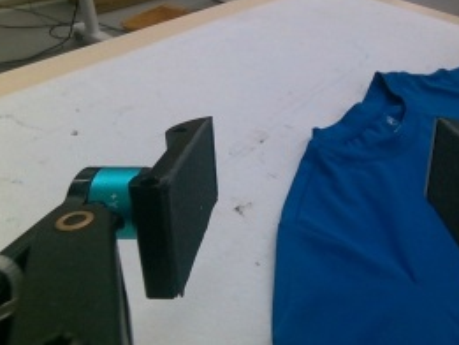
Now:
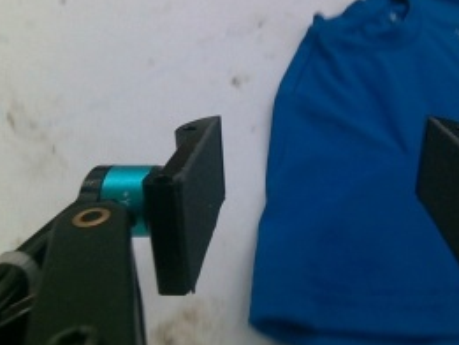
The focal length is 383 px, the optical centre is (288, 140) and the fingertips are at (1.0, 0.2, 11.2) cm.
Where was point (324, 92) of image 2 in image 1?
[327, 213]
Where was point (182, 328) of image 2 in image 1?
out of view
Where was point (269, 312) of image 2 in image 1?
out of view
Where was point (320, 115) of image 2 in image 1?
[325, 242]
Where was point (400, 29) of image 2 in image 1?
[398, 133]
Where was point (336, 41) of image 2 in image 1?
[336, 154]
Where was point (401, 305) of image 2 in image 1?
out of view
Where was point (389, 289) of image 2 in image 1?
out of view
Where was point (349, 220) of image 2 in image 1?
out of view
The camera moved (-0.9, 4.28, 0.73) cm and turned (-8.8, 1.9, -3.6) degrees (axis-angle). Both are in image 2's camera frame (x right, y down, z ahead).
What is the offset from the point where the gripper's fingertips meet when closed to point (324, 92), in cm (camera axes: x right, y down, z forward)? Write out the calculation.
In image 1: (327, 213)
Lens distortion: small
With the camera's turn undone = (327, 213) rotated by (8.8, -1.9, 3.6) degrees = (311, 155)
Disparity in y = 155 − 92 = 63 px
Pixels from centre = 155 − 140 = 15 px
Depth = (focal length × move down − pixels from centre × move ahead) ÷ disparity = (383 × 4.28 − 15 × 0.73) ÷ 63 = (1639.24 − 10.95) ÷ 63 = 1628.29 ÷ 63 = 25.8 cm
Right of the camera = (x − centre x) × depth ÷ focal length = (324 − 288) × 25.8 ÷ 383 = 2.4 cm
Down from the camera = (y − centre y) × depth ÷ focal length = (92 − 140) × 25.8 ÷ 383 = -3.2 cm
From the fingertips = (right, down, depth) − fingertips = (2.4, -3.2, 25.8) − (1.0, 0.2, 11.2) = (1.4, -3.4, 14.6) cm
Would the fingertips close on that exact spot? no
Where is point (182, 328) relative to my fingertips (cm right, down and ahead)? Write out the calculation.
In image 1: out of view, so can't triangulate
Depth by eye ≈ 15.0 cm
Right of the camera = (x − centre x) × depth ÷ focal length = (182 − 288) × 15.0 ÷ 383 = -4.2 cm
Down from the camera = (y − centre y) × depth ÷ focal length = (328 − 140) × 15.0 ÷ 383 = 7.4 cm
From the fingertips = (right, down, depth) − fingertips = (-4.2, 7.4, 15.0) − (1.0, 0.2, 11.2) = (-5.2, 7.2, 3.8) cm
Would the fingertips close on that exact spot? no
